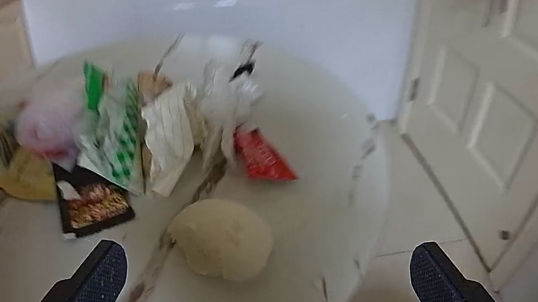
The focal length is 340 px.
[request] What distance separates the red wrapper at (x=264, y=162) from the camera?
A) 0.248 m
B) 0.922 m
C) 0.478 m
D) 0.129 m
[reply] A
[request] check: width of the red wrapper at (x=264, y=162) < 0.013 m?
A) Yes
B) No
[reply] B
